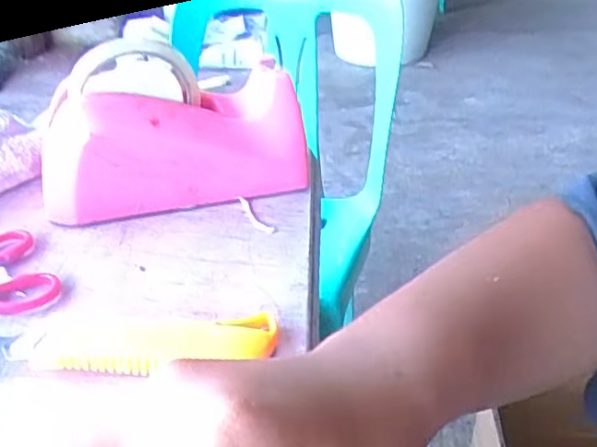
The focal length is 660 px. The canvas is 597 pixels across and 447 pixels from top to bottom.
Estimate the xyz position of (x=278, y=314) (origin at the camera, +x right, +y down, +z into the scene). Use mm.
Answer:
(-12, 54, 390)

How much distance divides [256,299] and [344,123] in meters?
1.82

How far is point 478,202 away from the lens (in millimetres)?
1955

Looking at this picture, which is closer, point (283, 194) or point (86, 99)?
point (86, 99)

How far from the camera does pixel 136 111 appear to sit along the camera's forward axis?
428 millimetres

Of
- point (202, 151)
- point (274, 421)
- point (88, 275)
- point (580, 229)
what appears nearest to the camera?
point (274, 421)

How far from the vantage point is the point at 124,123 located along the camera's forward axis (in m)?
0.43

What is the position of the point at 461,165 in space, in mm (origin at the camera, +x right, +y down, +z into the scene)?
(503, -180, 2066)

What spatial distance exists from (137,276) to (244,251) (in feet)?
0.24

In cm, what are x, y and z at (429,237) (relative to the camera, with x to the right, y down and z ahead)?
(32.9, 3.5, 167.8)

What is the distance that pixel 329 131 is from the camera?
6.807ft

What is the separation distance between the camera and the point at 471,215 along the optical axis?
1859mm

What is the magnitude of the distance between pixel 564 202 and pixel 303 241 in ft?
0.60

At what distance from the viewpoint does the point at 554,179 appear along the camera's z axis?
2.23 meters

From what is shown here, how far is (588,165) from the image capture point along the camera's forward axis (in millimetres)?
2405

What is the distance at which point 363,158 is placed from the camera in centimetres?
209.2

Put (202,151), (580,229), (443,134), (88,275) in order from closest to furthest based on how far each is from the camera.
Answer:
1. (580,229)
2. (88,275)
3. (202,151)
4. (443,134)

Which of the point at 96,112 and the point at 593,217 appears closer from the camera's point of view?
the point at 593,217

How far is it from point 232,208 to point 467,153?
69.57 inches

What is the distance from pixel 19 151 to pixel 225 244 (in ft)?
0.64

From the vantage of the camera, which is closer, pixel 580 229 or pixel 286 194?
pixel 580 229

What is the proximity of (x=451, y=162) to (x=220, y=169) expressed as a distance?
1694 mm

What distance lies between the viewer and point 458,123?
2335 mm
